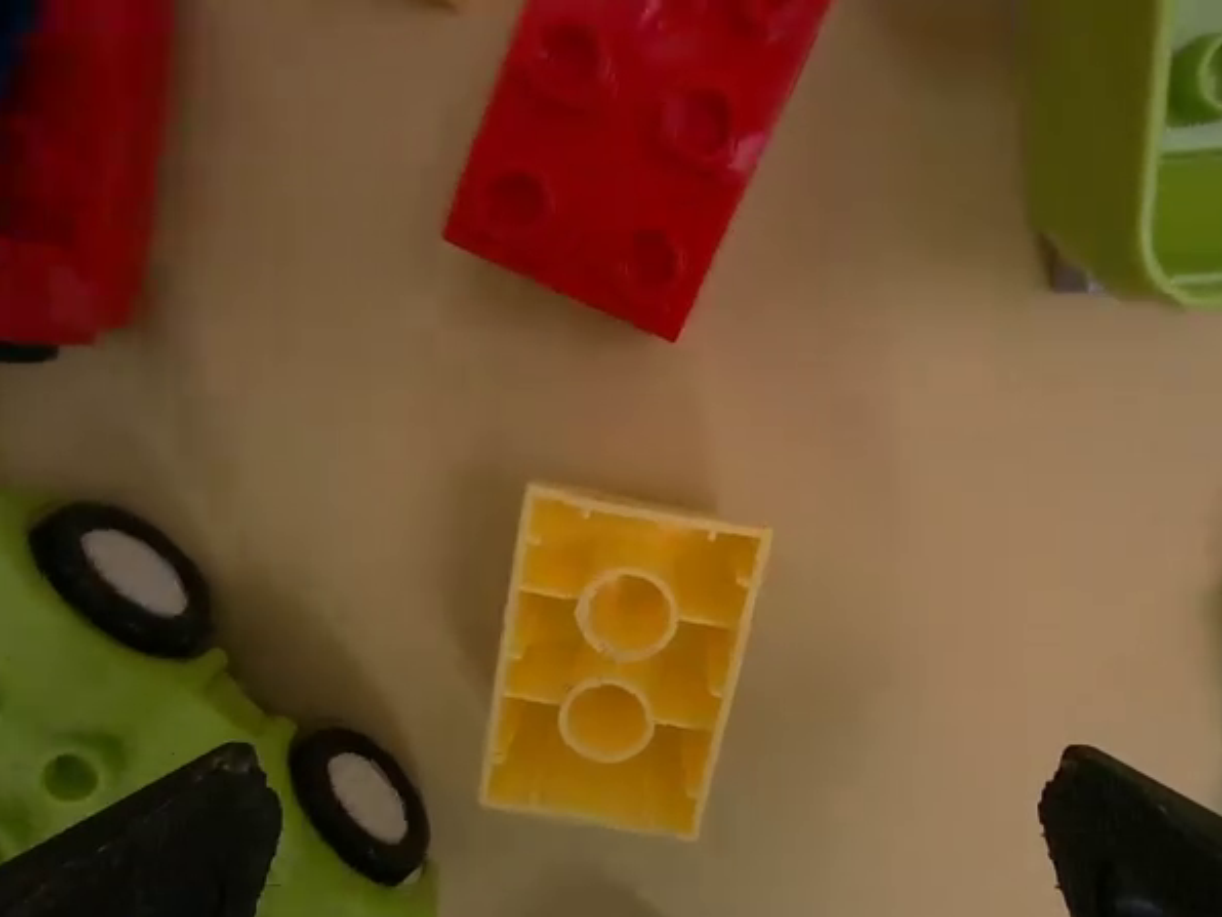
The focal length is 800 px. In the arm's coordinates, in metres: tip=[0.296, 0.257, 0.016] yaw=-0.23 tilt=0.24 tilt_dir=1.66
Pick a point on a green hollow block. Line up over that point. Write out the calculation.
Green hollow block: pixel (1106, 167)
Where the gripper would land: (664, 716)
Error right in the picture ≈ 0.050 m
Error up in the picture ≈ 0.071 m
Picture right, in the arm's axes = (cos(yaw), sin(yaw)) = (cos(-0.23), sin(-0.23)) = (0.974, -0.228)
Picture up, in the arm's axes = (-sin(yaw), cos(yaw)) = (0.228, 0.974)
Move = error right × picture right + error up × picture up = 0.050 × (0.974, -0.228) + 0.071 × (0.228, 0.974) = (0.065, 0.058) m
Target = tip + move = (0.296, 0.257) + (0.065, 0.058) = (0.361, 0.315) m
Length of the move = √(0.065² + 0.058²) = 0.087 m
Lined up already (within 0.02 m)? 0.087 ≥ 0.02, so no
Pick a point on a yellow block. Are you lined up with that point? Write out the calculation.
Yellow block: pixel (624, 661)
Where the gripper would land: (664, 716)
Error right in the picture ≈ -0.006 m
Error up in the picture ≈ 0.009 m
Picture right, in the arm's axes = (cos(yaw), sin(yaw)) = (cos(-0.23), sin(-0.23)) = (0.974, -0.228)
Picture up, in the arm's axes = (-sin(yaw), cos(yaw)) = (0.228, 0.974)
Move = error right × picture right + error up × picture up = -0.006 × (0.974, -0.228) + 0.009 × (0.228, 0.974) = (-0.004, 0.010) m
Target = tip + move = (0.296, 0.257) + (-0.004, 0.010) = (0.292, 0.267) m
Length of the move = √((-0.004)² + 0.010²) = 0.011 m
Lined up (within 0.02 m)? 0.011 < 0.02, so yes
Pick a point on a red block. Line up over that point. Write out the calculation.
Red block: pixel (638, 144)
Where the gripper would land: (664, 716)
Error right in the picture ≈ -0.003 m
Error up in the picture ≈ 0.075 m
Picture right, in the arm's axes = (cos(yaw), sin(yaw)) = (cos(-0.23), sin(-0.23)) = (0.974, -0.228)
Picture up, in the arm's axes = (-sin(yaw), cos(yaw)) = (0.228, 0.974)
Move = error right × picture right + error up × picture up = -0.003 × (0.974, -0.228) + 0.075 × (0.228, 0.974) = (0.014, 0.074) m
Target = tip + move = (0.296, 0.257) + (0.014, 0.074) = (0.310, 0.331) m
Length of the move = √(0.014² + 0.074²) = 0.075 m
Lined up already (within 0.02 m)? 0.075 ≥ 0.02, so no
